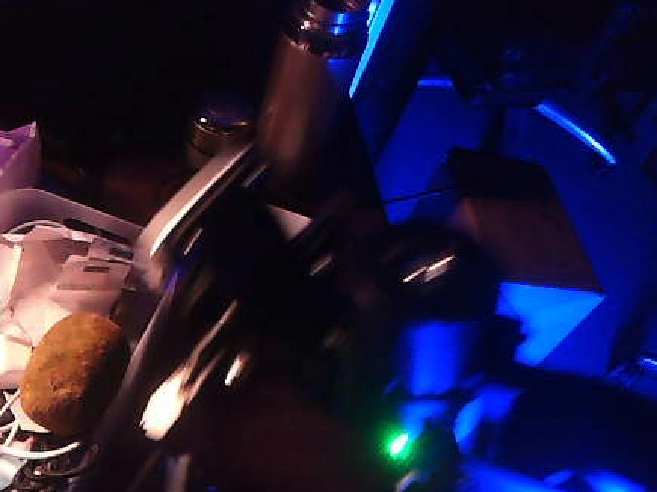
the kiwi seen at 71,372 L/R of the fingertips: left
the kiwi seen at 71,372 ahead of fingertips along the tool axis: 0.228 metres
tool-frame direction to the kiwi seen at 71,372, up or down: down
